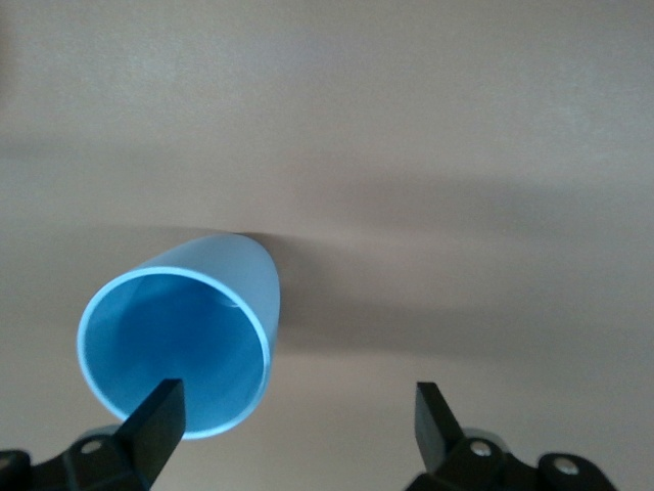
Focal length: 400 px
> Quick one: lateral offset from the jaws to the sky-blue cup?
7.1 cm left
> Project the fingertip-to-sky-blue cup vector onto the approach axis: how long is it?
7.6 cm
